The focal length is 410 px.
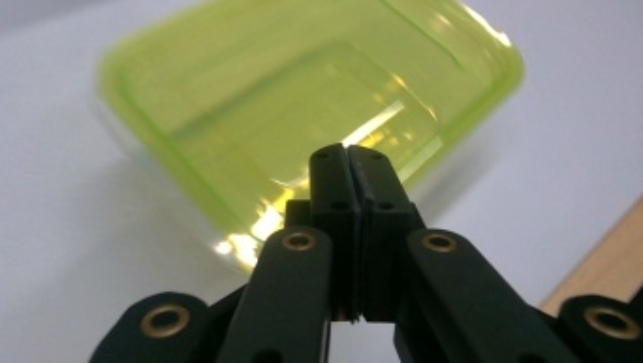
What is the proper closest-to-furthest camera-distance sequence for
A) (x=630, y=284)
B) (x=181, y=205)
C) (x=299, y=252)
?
(x=299, y=252)
(x=181, y=205)
(x=630, y=284)

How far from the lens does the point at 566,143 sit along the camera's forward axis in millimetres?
231

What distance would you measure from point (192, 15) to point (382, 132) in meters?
0.124

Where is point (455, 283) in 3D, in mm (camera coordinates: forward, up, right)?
(66, -17, 22)

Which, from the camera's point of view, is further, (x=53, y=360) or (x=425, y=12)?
(x=425, y=12)

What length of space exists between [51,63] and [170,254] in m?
0.118

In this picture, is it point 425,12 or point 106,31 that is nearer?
point 106,31

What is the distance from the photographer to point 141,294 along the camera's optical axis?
15.5cm

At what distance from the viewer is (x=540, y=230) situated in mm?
200

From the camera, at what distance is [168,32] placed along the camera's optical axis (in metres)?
0.218

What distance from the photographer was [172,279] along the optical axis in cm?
16.0

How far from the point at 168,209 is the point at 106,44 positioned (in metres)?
0.101

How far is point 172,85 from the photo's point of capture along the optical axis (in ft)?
0.665

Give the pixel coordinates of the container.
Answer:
[314,87]

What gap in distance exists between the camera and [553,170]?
0.722ft

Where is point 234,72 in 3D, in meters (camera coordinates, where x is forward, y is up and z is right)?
(0.214, 0.057, -0.046)

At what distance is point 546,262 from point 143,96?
20.8 centimetres

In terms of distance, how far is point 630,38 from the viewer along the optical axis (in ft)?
0.949
